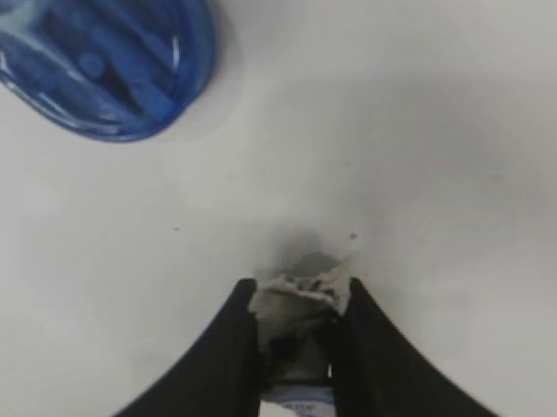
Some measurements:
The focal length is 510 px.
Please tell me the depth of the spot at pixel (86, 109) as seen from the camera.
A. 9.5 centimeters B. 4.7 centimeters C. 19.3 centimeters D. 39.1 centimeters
A. 9.5 centimeters
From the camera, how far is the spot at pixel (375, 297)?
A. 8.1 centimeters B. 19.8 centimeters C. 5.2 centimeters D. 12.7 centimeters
D. 12.7 centimeters
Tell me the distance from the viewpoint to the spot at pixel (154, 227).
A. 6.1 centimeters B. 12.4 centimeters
B. 12.4 centimeters
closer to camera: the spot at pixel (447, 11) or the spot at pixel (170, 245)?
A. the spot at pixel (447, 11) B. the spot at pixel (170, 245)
A. the spot at pixel (447, 11)
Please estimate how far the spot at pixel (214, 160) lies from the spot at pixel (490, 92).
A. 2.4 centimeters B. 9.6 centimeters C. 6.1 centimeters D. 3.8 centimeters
C. 6.1 centimeters
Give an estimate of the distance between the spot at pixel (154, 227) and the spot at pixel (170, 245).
0.6 centimeters
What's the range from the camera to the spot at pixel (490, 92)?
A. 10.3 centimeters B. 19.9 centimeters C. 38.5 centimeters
A. 10.3 centimeters
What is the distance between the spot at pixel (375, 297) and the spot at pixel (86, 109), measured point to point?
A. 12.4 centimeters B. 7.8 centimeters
B. 7.8 centimeters
